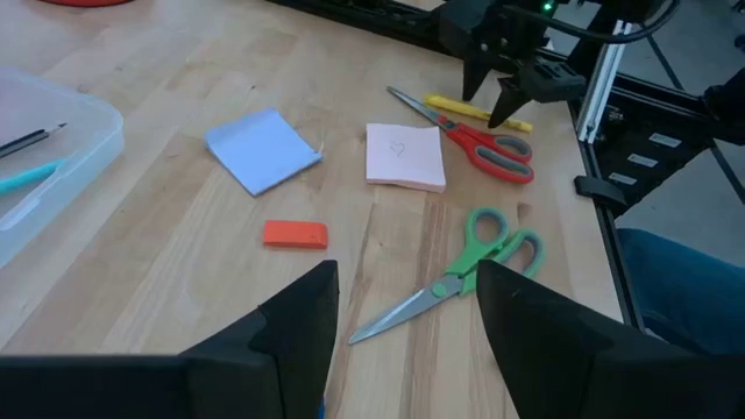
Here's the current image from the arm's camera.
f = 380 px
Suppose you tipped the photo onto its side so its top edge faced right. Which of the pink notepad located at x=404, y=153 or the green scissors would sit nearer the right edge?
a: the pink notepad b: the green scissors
a
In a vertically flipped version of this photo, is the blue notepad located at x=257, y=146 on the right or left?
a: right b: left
b
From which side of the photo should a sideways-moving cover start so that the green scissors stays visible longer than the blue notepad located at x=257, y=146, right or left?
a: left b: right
a
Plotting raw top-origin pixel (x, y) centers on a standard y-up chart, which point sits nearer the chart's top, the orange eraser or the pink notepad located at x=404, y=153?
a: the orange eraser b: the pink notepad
a
